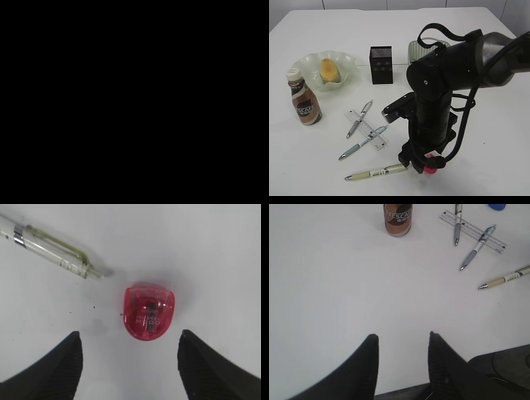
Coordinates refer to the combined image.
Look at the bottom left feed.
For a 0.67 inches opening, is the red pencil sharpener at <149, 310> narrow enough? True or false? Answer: False
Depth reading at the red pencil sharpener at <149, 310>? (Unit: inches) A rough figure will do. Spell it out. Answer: Six inches
